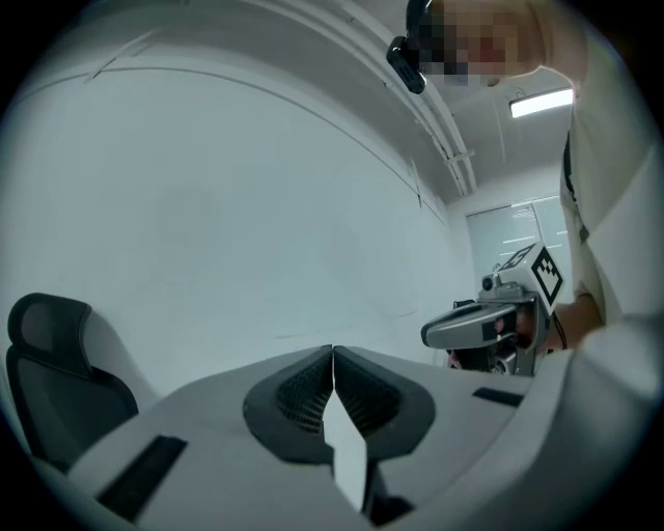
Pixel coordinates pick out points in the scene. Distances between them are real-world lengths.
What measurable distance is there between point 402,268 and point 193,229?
1.012 meters

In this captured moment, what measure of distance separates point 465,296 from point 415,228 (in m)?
1.593

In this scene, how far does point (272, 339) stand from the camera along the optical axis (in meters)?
0.433

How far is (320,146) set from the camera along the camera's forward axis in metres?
0.642

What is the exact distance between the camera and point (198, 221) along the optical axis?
0.342 m

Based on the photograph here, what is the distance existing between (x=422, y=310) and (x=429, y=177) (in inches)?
74.00

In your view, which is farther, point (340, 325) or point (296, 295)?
point (340, 325)

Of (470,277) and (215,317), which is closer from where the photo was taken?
(215,317)

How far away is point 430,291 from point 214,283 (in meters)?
1.435

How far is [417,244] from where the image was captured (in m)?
1.143

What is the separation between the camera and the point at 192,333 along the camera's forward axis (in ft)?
0.999

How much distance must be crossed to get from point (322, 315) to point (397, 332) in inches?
21.29

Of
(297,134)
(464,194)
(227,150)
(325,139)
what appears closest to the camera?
(227,150)

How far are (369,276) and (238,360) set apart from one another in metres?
0.618

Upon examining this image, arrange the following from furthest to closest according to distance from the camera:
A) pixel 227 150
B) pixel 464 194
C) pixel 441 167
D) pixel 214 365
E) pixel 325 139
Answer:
pixel 441 167, pixel 464 194, pixel 325 139, pixel 227 150, pixel 214 365

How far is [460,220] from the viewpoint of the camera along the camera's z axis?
6.548 ft

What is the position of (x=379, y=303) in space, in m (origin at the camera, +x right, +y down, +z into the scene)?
(0.232, 0.190, 0.750)

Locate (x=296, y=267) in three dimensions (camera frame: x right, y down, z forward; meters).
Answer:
(-0.121, 0.006, 0.512)

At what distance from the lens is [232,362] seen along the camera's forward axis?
1.164 ft

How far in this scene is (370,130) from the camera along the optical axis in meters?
1.073

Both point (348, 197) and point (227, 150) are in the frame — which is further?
point (348, 197)

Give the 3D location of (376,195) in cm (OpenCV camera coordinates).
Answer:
(25.8, -41.5, 86.5)

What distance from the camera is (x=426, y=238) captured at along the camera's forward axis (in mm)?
1304
